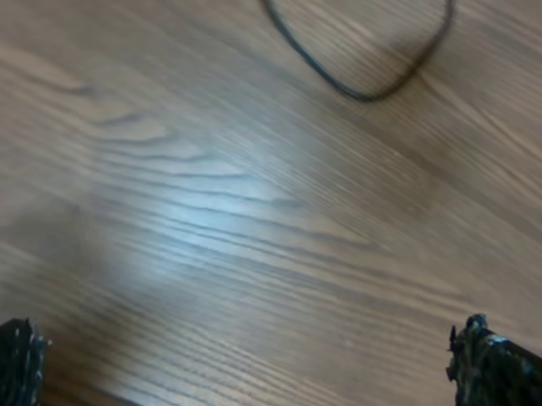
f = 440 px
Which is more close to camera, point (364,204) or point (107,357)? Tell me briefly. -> point (107,357)
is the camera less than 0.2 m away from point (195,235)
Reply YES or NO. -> NO
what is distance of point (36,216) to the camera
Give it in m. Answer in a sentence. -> It's about 0.290 m away.
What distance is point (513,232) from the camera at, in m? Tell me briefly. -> About 0.412 m.
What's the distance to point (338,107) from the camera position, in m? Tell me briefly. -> Looks like 0.365 m.
